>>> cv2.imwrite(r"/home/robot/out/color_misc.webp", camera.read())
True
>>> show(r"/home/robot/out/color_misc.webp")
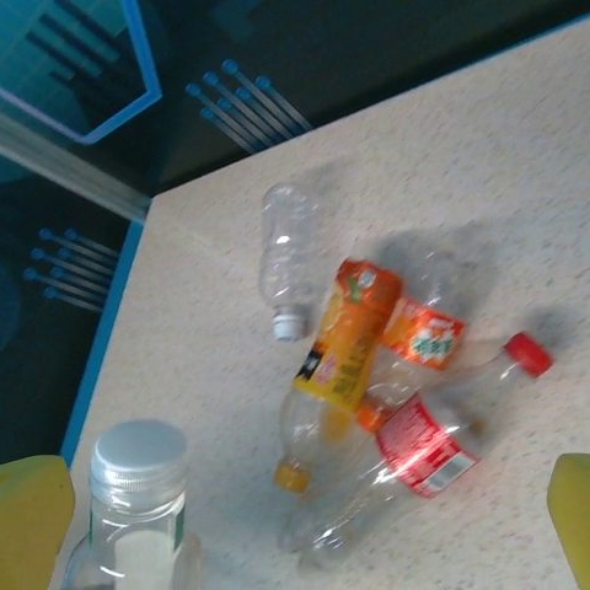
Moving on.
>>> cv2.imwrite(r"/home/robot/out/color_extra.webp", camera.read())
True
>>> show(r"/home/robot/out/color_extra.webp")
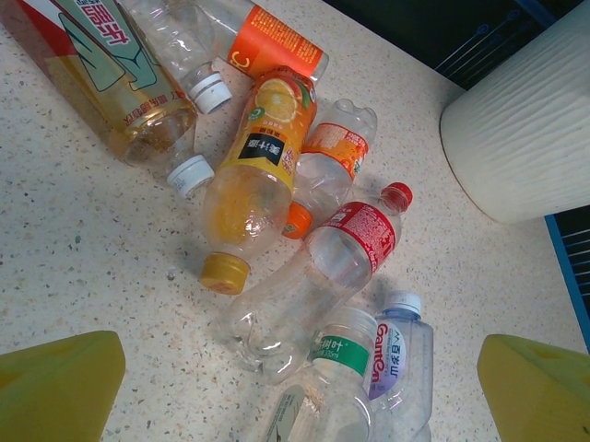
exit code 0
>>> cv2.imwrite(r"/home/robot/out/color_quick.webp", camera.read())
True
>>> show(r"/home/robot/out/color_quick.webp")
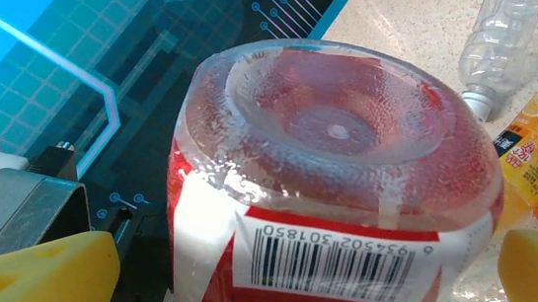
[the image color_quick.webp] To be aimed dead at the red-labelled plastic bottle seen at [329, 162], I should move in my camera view up.
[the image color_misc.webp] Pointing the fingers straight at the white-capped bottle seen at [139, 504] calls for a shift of 3 inches left and 3 inches down.
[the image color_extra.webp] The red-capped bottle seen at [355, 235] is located 8 inches from the end effector's fingertips.
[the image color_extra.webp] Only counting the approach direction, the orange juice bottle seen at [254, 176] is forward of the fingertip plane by 7 inches.
